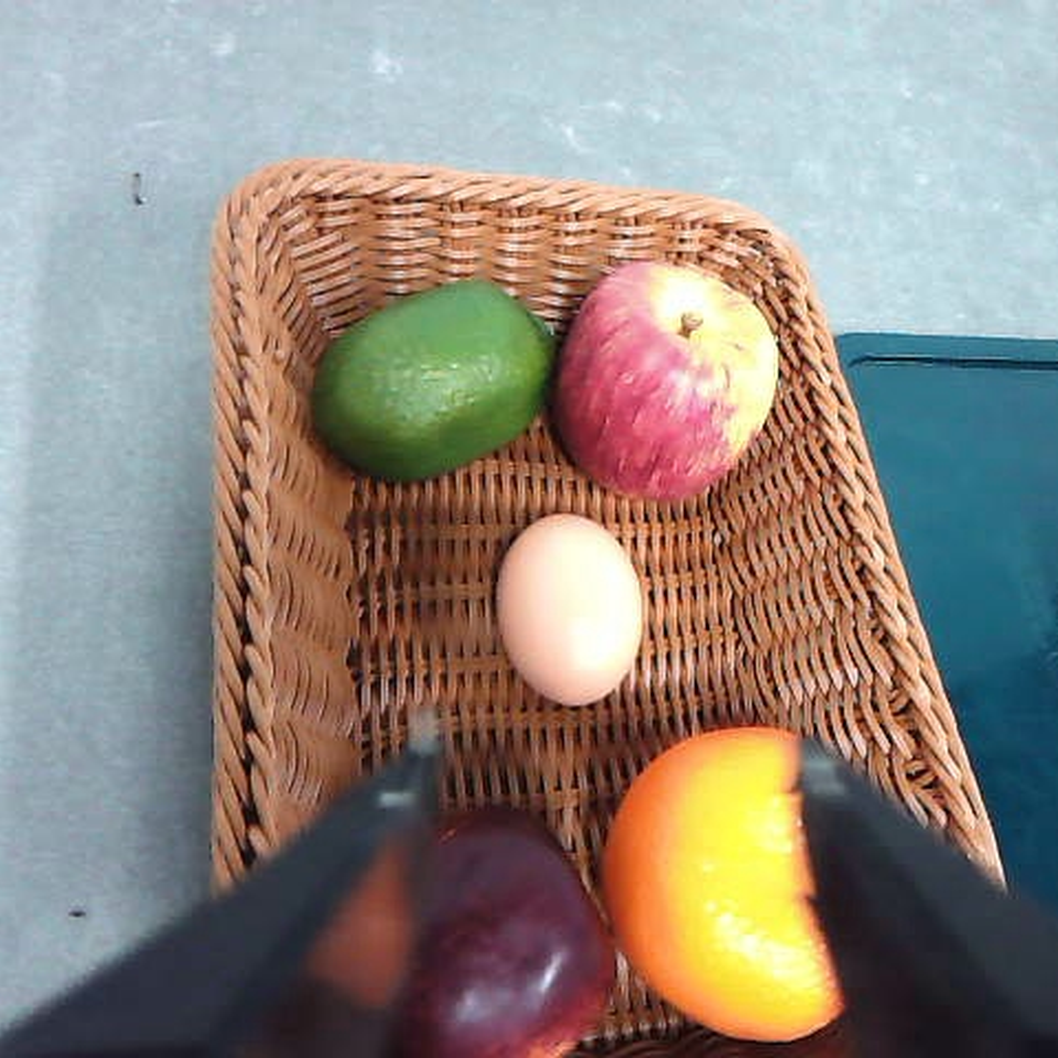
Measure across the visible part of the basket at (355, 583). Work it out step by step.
True size: about 19.7 cm
Edge pixels: (217, 524), (887, 521)
Size in pixels = sqrt((887 - 217)^2 + (524 - 521)^2) = 670 px
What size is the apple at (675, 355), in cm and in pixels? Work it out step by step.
True size: about 7.5 cm
Edge pixels: (621, 489), (707, 277)
Size in pixels = sqrt((707 - 621)^2 + (489 - 277)^2) = 229 px
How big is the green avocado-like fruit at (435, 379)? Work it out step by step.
True size: about 7.7 cm
Edge pixels: (321, 433), (545, 328)
Size in pixels = sqrt((545 - 321)^2 + (433 - 328)^2) = 247 px
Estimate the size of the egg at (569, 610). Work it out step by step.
True size: about 5.7 cm
Edge pixels: (569, 516), (569, 704)
Size in pixels = 704 - 516 = 188 px
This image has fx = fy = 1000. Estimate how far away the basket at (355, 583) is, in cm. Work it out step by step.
Distance = focal length * true size / size in pixels = 1000 * 19.7 / 670 = 29.4 cm
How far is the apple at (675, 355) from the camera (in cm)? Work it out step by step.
Distance = focal length * true size / size in pixels = 1000 * 7.5 / 229 = 32.8 cm
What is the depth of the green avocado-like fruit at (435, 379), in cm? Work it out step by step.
Distance = focal length * true size / size in pixels = 1000 * 7.7 / 247 = 31.2 cm
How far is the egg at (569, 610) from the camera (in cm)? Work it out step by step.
Distance = focal length * true size / size in pixels = 1000 * 5.7 / 188 = 30.3 cm
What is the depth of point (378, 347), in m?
0.293
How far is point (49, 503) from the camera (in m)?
0.310
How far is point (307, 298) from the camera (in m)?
0.329
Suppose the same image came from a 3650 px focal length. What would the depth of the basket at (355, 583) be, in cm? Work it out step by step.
Distance = focal length * true size / size in pixels = 3650 * 19.7 / 670 = 107.3 cm
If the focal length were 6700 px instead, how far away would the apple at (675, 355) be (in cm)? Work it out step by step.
Distance = focal length * true size / size in pixels = 6700 * 7.5 / 229 = 219.4 cm
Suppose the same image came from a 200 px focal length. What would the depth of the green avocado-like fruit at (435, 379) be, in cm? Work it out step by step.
Distance = focal length * true size / size in pixels = 200 * 7.7 / 247 = 6.2 cm
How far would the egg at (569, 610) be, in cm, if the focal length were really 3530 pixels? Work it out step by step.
Distance = focal length * true size / size in pixels = 3530 * 5.7 / 188 = 107.0 cm
